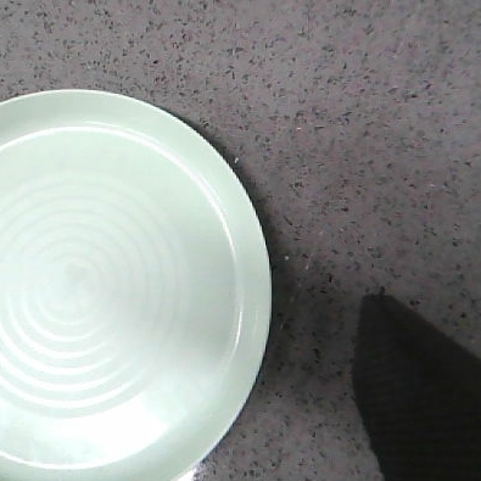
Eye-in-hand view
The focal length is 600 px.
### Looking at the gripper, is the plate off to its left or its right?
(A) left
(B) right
(A)

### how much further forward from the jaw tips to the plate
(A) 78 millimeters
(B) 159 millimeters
(B)

